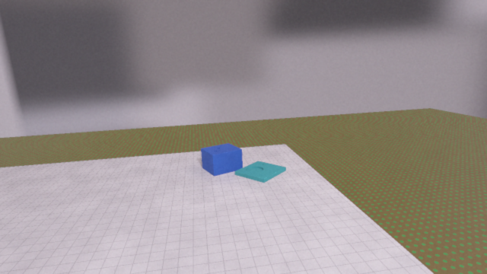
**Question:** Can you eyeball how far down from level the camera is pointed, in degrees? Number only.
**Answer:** 14

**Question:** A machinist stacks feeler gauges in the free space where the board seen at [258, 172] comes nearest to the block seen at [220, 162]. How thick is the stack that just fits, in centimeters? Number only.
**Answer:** 0.7

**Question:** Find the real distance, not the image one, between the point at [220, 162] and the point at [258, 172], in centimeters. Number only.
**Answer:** 8.3

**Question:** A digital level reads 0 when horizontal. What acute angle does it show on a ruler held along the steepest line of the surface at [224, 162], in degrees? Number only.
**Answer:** 90

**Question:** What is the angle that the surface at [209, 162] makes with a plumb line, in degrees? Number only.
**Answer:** 0

